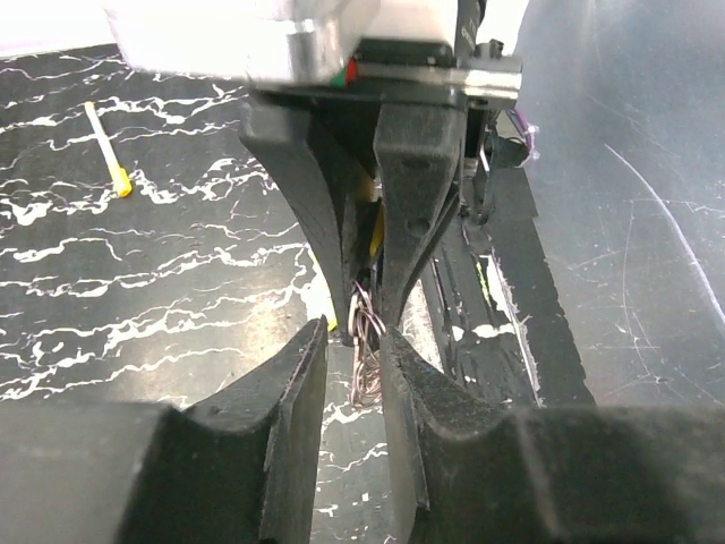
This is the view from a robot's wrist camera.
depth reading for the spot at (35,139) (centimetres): 53
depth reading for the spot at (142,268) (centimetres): 47
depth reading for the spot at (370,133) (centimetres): 14
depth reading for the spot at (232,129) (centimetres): 53
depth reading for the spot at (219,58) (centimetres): 7
